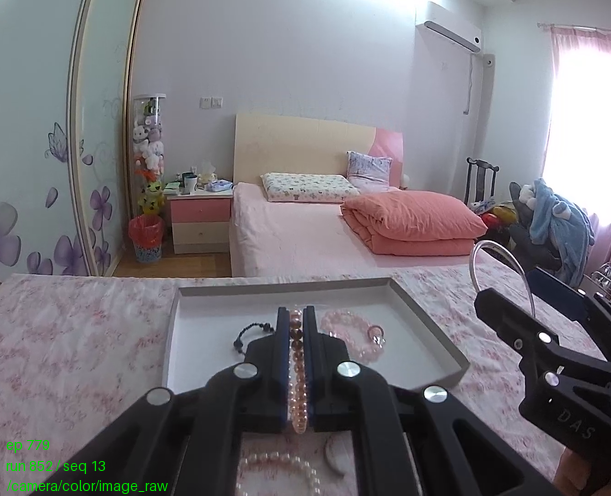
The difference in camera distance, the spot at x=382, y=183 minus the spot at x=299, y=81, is 30 cm.
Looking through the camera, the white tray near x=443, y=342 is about 31 cm away.
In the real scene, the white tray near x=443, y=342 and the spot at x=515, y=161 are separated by 283 cm, point to point.
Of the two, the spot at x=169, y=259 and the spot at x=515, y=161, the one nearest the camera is the spot at x=169, y=259.
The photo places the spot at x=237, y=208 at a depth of 173 cm.
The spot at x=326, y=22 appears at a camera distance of 175 cm.
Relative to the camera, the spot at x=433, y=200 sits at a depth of 137 cm.
